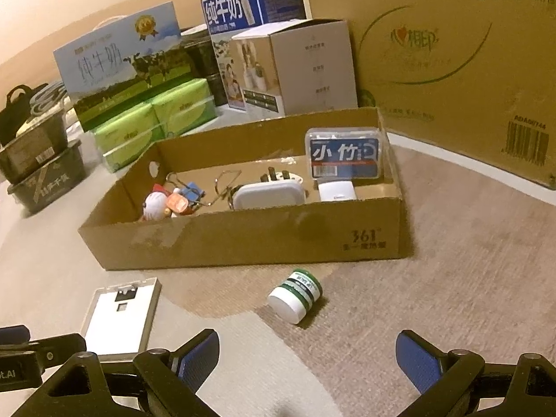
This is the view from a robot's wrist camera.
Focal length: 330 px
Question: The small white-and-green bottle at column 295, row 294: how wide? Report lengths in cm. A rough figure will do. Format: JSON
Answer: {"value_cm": 4}

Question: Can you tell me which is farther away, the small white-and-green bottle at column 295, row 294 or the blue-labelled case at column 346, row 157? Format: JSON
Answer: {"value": "blue-labelled case"}

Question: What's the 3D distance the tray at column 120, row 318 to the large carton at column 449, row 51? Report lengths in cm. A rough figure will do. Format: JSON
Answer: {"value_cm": 46}

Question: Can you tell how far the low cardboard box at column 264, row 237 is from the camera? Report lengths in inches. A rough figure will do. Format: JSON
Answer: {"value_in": 11}

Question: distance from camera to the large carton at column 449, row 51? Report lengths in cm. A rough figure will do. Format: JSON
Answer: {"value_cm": 31}

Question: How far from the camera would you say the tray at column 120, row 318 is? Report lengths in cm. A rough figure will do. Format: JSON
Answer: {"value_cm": 28}

